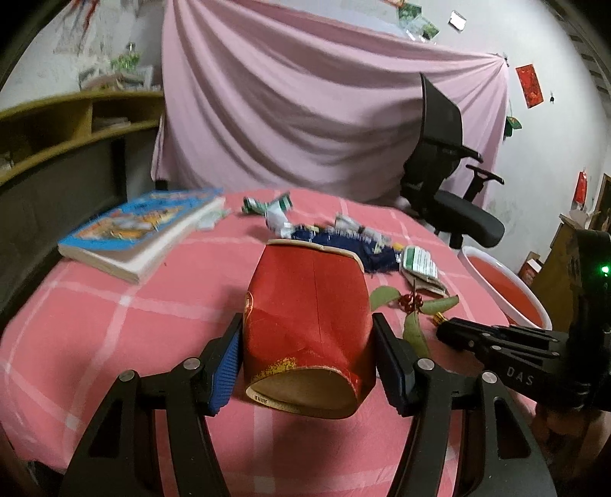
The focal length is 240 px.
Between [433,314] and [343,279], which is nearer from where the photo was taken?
[343,279]

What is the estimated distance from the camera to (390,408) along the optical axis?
0.370 feet

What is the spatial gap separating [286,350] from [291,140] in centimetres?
100.1

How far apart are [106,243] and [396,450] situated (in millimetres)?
262

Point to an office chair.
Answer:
(450,191)

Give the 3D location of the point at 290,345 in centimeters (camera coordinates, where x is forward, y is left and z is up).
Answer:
(8.3, 0.6, -3.2)

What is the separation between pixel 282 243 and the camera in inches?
5.04

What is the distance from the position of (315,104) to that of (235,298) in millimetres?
956

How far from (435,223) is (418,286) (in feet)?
2.198

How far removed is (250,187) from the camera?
0.996m

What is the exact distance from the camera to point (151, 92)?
0.570 m

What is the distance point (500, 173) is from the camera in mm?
1101

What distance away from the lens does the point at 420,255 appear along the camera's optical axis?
0.248m

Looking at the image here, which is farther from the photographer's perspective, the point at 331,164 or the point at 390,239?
the point at 331,164

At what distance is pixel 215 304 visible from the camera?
0.153m

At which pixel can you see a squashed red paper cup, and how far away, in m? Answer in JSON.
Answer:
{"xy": [305, 317], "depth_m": 0.093}

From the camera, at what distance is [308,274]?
0.365 ft

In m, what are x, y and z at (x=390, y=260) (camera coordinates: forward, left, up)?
(0.221, -0.083, -0.002)

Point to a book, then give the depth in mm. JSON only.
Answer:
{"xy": [141, 229], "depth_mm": 175}
